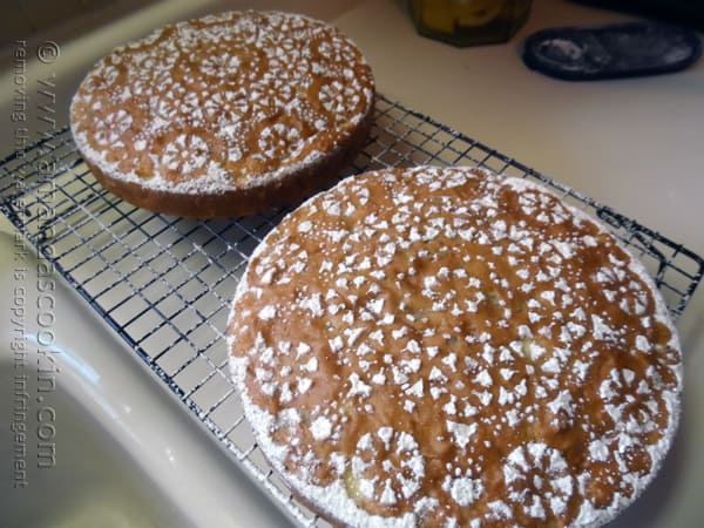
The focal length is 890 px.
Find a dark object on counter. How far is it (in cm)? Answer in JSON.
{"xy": [610, 51], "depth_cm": 79.7}
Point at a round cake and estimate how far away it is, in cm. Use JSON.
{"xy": [225, 114], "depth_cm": 64.1}
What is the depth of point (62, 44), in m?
0.715
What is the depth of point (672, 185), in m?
0.704
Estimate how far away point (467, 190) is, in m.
0.603
